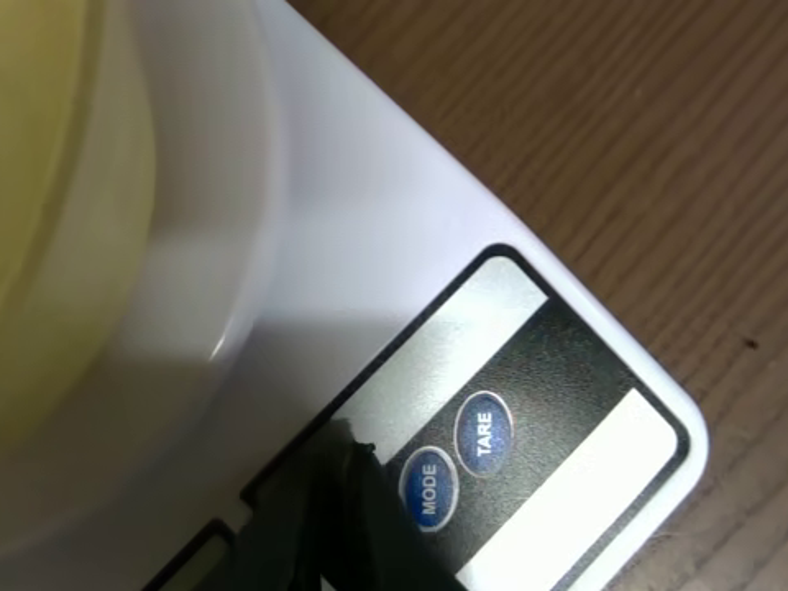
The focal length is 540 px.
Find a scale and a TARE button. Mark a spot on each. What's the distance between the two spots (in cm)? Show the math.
Scale: at (368, 304), depth ≈ 9.9 cm
TARE button: at (481, 426), depth ≈ 9.8 cm
Difference in the image plane ≈ 3.1 cm
Depth difference = 9.9 − 9.8 = 0.1 cm
Straight-line distance = √(difference in the image plane² + depth difference²) = √(3.1² + 0.1²) = 3.1 cm
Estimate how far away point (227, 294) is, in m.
0.09
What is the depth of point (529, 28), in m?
0.13
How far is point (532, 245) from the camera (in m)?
0.10
